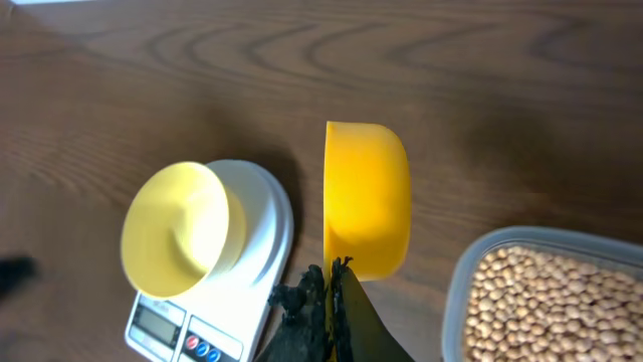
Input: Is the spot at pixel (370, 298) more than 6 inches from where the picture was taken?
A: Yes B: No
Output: A
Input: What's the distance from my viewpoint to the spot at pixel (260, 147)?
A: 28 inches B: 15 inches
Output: B
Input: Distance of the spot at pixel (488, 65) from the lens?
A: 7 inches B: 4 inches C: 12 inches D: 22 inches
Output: C
